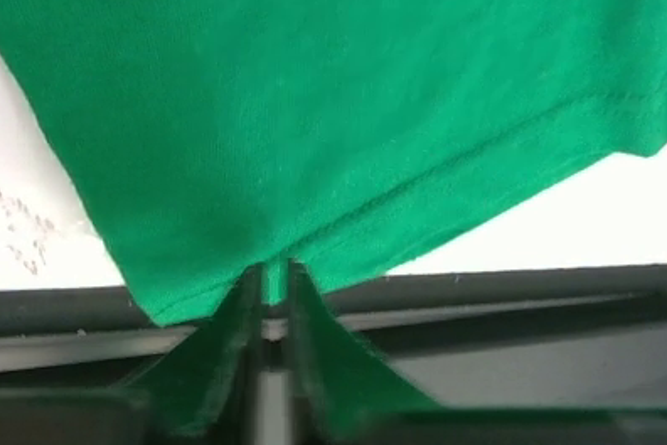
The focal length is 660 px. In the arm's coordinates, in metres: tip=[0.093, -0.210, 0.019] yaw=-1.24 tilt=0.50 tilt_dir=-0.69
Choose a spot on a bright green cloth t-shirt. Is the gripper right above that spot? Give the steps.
Bright green cloth t-shirt: at (310, 27)
Spot straight below the gripper: (255, 260)
Gap right in the image ≈ 0.015 m
Gap up in the image ≈ 0.053 m
Image right, in the arm's axes = (cos(yaw), sin(yaw)) = (cos(-1.24), sin(-1.24)) = (0.325, -0.946)
Image up, in the arm's axes = (-sin(yaw), cos(yaw)) = (0.946, 0.325)
Move = gap right · image right + gap up · image up = 0.015 · (0.325, -0.946) + 0.053 · (0.946, 0.325) = (0.055, 0.003) m
Goal = tip + move = (0.093, -0.210) + (0.055, 0.003) = (0.148, -0.207) m
Length of the move = √(0.055² + 0.003²) = 0.055 m
Lined up (within 0.02 m)? 0.055 ≥ 0.02, so no
